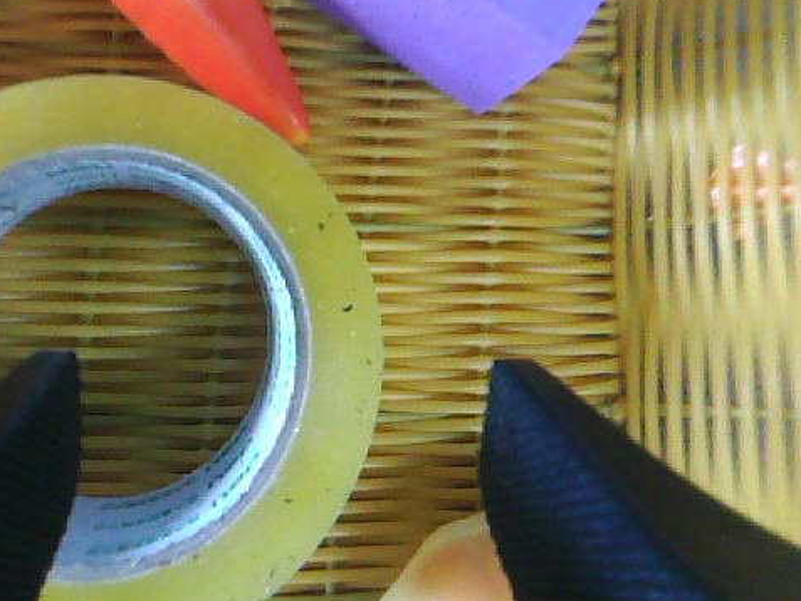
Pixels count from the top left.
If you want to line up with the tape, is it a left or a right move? left
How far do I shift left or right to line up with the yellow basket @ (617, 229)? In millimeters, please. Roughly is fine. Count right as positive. 86
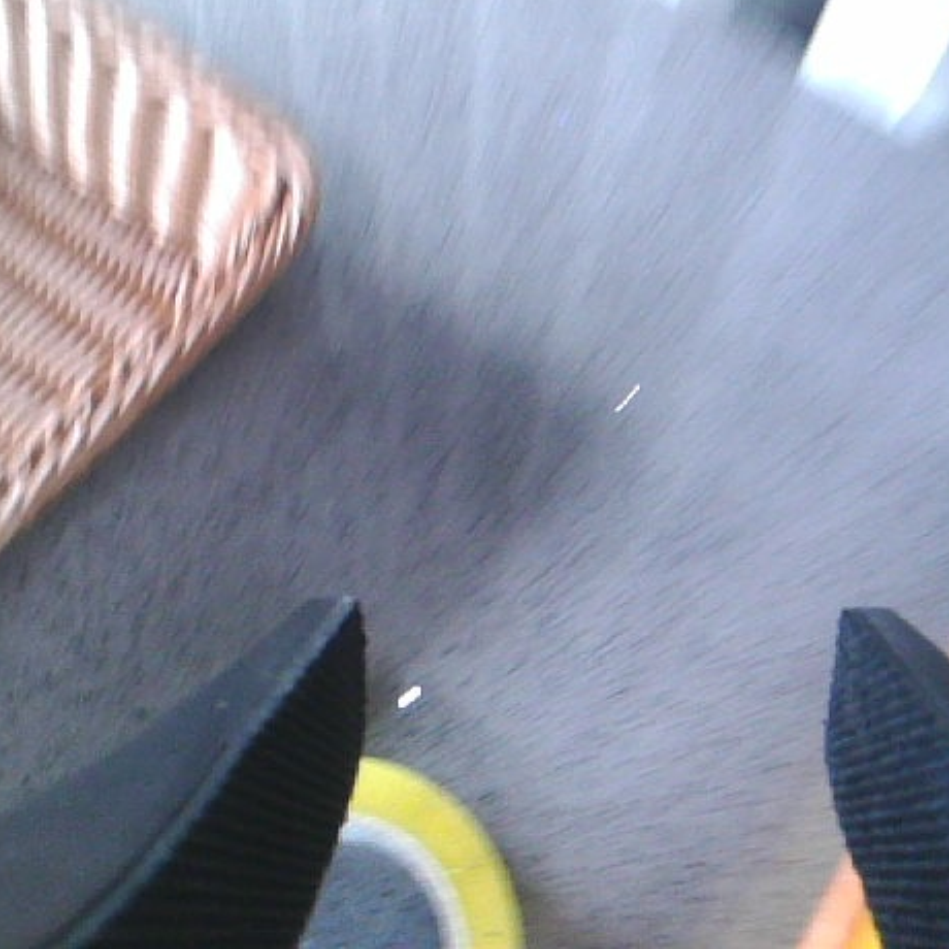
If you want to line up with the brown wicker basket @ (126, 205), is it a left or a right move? left
